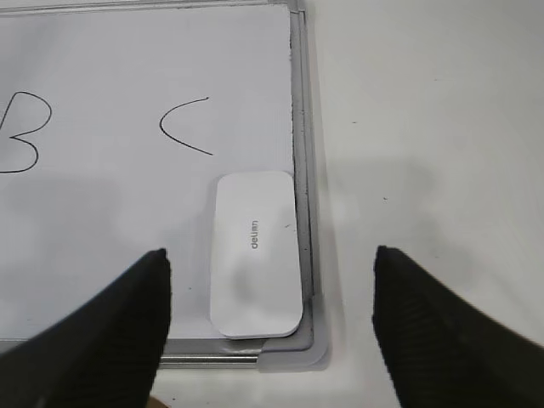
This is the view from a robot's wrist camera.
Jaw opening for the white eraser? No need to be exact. 6 centimeters
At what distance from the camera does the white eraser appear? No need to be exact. 28 centimeters
